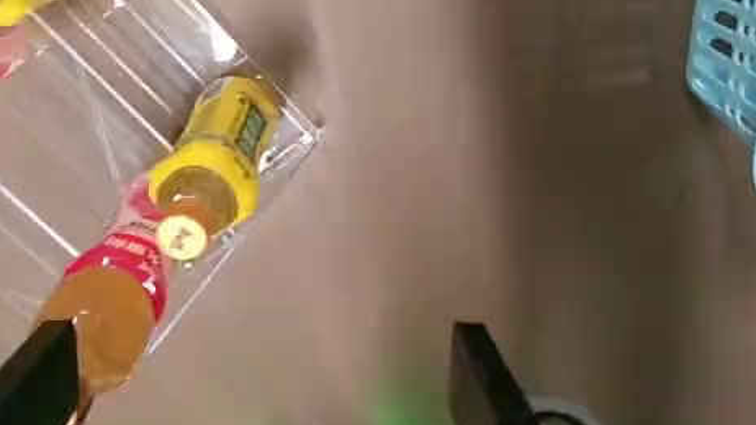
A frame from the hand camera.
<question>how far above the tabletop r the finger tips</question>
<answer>I'd estimate 395 mm.</answer>
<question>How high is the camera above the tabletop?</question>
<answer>The camera is at 520 mm.</answer>
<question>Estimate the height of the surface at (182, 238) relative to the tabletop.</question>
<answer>Its height is 220 mm.</answer>
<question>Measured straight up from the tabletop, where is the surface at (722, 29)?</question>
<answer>It's 51 mm up.</answer>
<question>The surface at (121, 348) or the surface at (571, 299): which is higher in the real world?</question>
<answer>The surface at (121, 348) is higher.</answer>
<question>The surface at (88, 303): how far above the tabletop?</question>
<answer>Its height is 237 mm.</answer>
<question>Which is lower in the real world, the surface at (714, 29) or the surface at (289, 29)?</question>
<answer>The surface at (289, 29) is lower.</answer>
